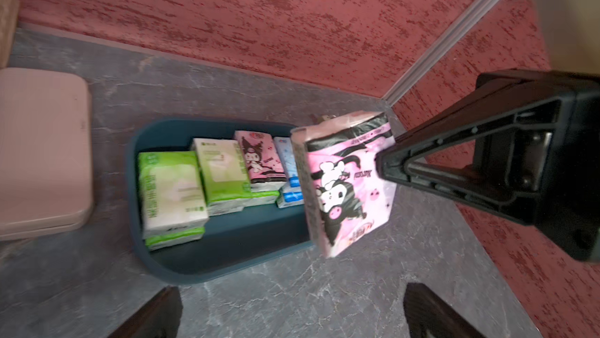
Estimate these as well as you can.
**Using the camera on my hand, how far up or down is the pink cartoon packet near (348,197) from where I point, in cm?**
up 1.3 centimeters

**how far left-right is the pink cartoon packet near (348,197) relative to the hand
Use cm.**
right 3.0 centimeters

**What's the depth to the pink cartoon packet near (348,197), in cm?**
13.1 centimeters

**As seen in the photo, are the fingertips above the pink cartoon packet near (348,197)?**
no

